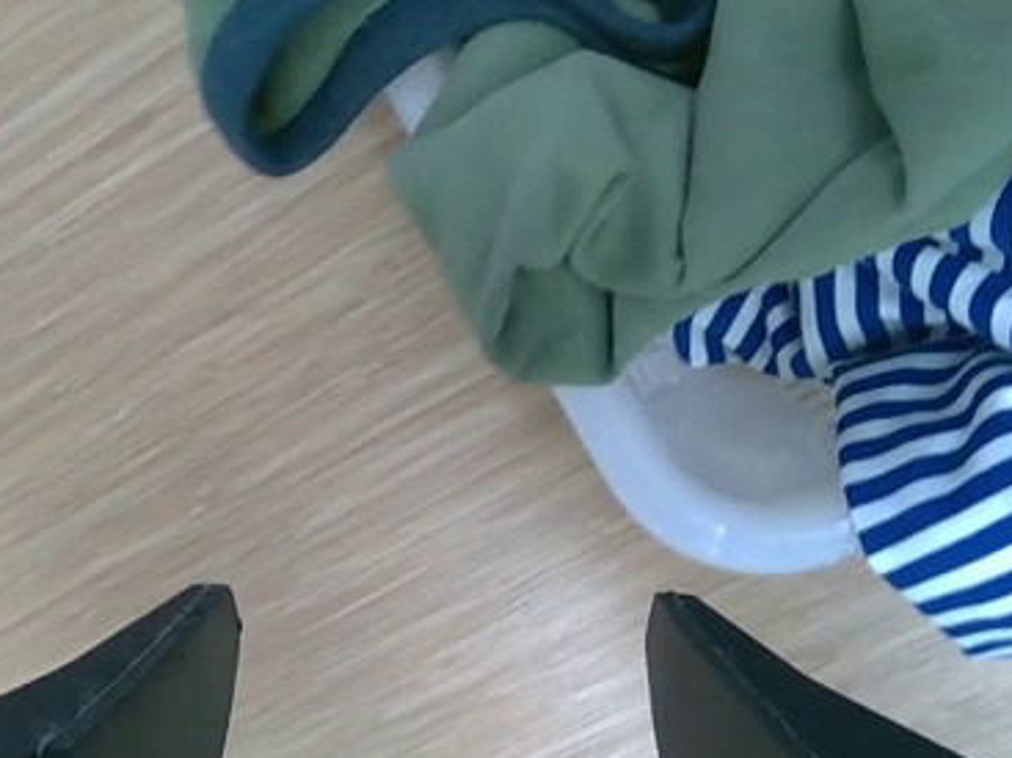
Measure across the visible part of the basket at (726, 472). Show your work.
Actual span ≈ 6.0 cm
Edge pixels: (567, 418), (845, 499)
Span in the image = √((845 - 567)² + (499 - 418)²) = 290 px
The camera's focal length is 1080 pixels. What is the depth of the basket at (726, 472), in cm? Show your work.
Distance from the camera = focal length × actual span / span in the image = 1080 × 6.0 / 290 = 22.3 cm
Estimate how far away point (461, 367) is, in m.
0.340
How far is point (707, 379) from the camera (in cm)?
26.4
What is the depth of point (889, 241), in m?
0.197
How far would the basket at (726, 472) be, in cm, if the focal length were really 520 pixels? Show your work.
Distance from the camera = focal length × actual span / span in the image = 520 × 6.0 / 290 = 10.8 cm
